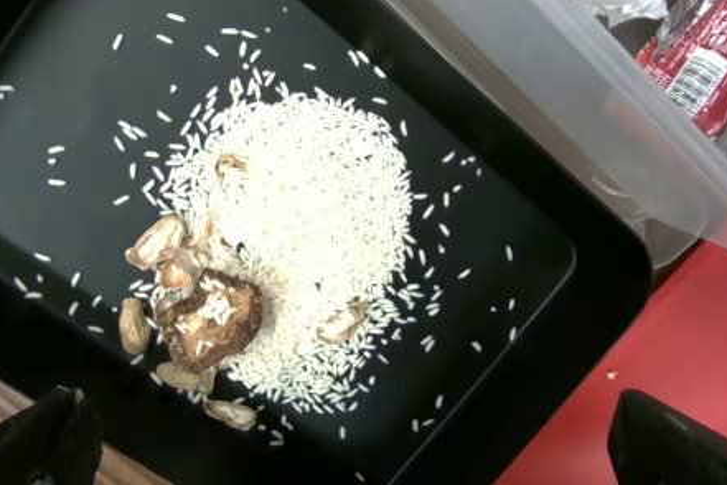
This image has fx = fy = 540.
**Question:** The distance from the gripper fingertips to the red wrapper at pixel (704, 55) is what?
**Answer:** About 219 mm

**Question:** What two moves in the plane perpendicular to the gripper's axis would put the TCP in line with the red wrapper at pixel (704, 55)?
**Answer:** 146 mm to the right / 41 mm up

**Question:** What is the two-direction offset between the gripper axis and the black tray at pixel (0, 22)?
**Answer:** 132 mm to the left / 55 mm up

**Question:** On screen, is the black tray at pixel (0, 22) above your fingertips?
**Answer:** Yes

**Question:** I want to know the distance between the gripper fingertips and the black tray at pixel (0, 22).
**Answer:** About 200 mm

